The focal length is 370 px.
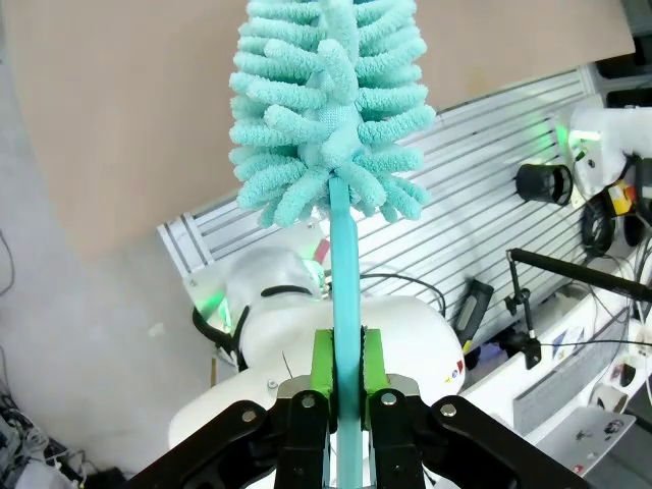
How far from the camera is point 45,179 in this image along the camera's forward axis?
35.9cm

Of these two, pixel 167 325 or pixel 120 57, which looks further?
pixel 167 325

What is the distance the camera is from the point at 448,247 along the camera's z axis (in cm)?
68.5

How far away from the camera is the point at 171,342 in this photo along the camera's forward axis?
128.3 centimetres

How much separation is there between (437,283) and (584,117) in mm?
525

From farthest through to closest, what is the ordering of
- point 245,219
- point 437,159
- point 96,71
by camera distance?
point 437,159
point 245,219
point 96,71

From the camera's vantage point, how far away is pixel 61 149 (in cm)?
35.8

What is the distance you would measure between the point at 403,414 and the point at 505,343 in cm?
75.4

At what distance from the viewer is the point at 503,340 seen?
0.75 m

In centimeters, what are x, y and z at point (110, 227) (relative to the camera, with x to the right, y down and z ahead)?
(-26.3, -2.7, 39.6)

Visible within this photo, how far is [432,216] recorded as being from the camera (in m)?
0.66

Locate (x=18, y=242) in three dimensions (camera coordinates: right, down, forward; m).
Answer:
(-1.161, -0.027, 1.046)

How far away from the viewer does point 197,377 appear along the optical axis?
1.34 meters

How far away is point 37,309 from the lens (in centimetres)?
111.0

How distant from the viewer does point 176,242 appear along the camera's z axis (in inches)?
21.85

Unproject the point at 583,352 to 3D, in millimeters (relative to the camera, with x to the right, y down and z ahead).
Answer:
(615, 247, 715)

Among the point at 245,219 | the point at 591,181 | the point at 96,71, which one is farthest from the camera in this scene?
the point at 591,181

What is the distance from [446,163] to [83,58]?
61.0 centimetres

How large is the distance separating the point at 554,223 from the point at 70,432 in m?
1.97

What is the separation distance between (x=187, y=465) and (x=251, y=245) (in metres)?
0.51

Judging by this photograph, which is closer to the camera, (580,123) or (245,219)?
(245,219)

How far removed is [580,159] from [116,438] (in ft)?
6.33

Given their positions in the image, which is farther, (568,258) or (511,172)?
(568,258)
